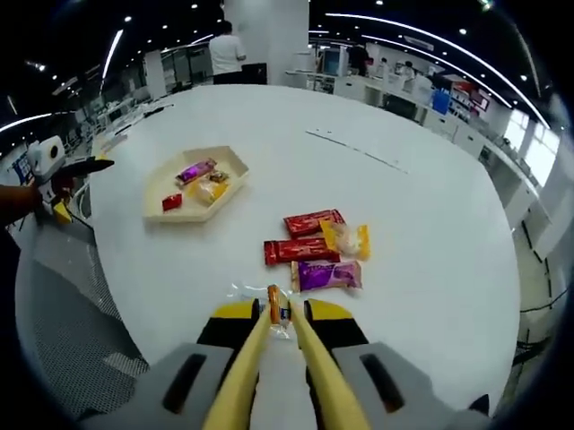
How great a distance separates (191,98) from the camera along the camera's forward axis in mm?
952

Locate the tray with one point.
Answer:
(193, 184)

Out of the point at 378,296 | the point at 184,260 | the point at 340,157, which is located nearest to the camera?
the point at 378,296

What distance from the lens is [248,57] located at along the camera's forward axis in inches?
85.32

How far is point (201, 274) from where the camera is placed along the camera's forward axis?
21.6 cm

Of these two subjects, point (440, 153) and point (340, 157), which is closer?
point (340, 157)

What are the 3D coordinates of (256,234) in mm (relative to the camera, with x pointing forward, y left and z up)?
(260, 38, -23)

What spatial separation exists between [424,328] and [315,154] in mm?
391

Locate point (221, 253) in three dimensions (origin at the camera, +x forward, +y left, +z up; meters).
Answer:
(0.237, 0.082, -0.048)

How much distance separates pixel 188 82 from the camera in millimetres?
4466

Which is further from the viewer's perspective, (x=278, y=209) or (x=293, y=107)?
(x=293, y=107)

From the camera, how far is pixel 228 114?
2.040ft

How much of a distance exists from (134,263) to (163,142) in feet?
1.457

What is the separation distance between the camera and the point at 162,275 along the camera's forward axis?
21.0 centimetres

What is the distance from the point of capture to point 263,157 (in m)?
0.395

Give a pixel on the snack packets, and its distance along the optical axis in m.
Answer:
(315, 248), 0.229 m

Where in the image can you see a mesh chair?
[63, 348]

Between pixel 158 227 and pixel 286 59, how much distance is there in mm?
3187

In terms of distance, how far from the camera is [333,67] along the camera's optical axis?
176.0 centimetres

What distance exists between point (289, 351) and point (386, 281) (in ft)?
0.481
